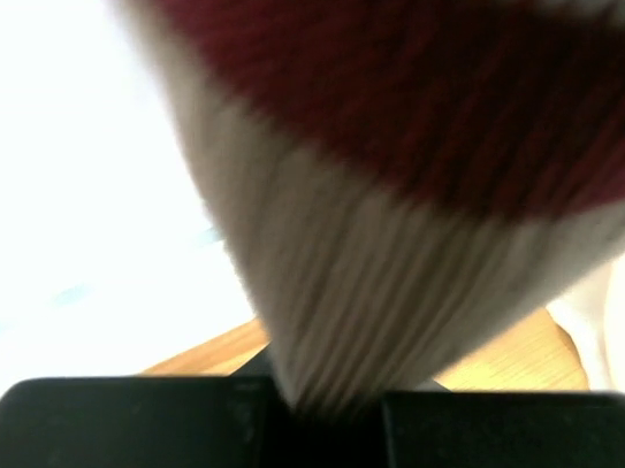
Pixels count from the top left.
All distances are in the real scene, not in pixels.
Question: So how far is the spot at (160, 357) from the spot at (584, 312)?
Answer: 37.7 cm

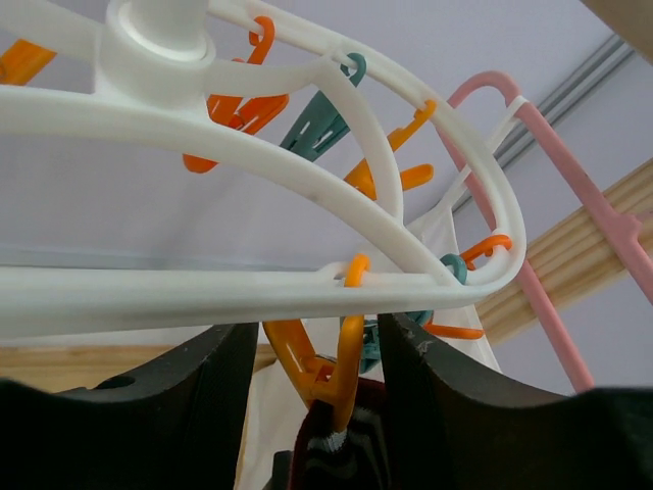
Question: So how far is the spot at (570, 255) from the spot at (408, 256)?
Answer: 18.8 cm

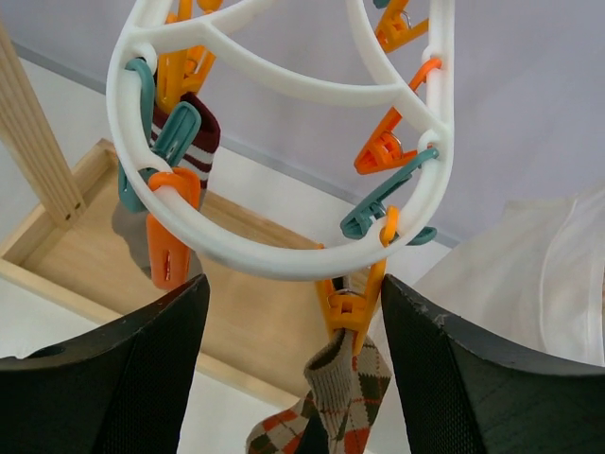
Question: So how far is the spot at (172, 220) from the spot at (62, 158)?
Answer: 43.0 cm

